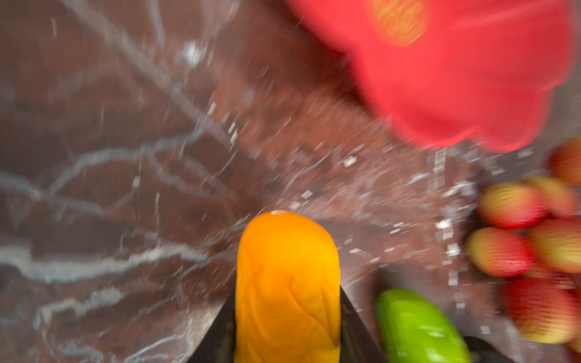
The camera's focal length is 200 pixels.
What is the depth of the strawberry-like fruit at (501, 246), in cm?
15.7
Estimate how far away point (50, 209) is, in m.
0.103
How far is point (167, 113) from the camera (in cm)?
12.0
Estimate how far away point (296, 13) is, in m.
0.146
